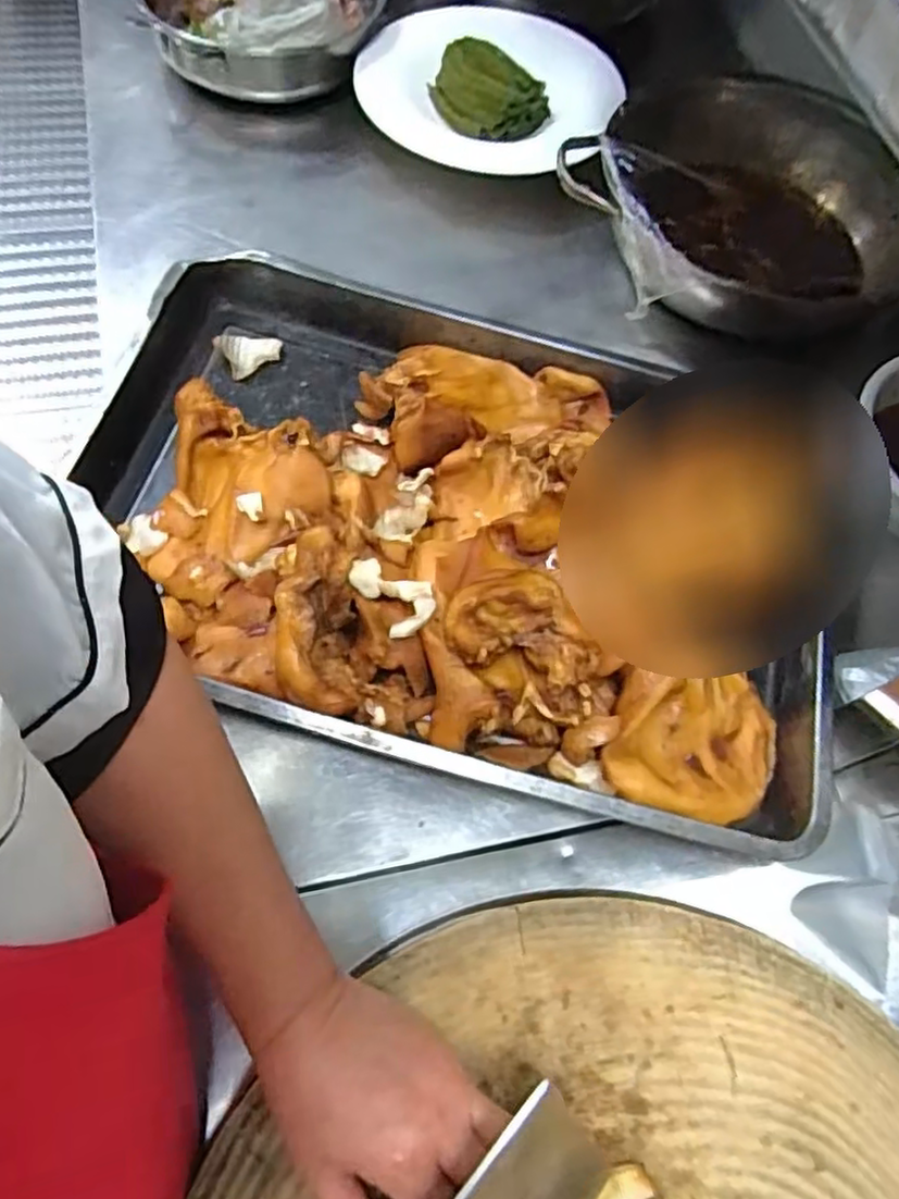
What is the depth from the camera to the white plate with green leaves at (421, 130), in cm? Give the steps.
Edges: (354, 62), (613, 115)
Real size across the view ≈ 27.5 cm
Apparent size = √((613 − 354)² + (115 − 62)²) = 264 px
Focal length ≈ 720 px
Depth = focal length × real size ÷ apparent size = 720 × 27.5 ÷ 264 = 75.0 cm
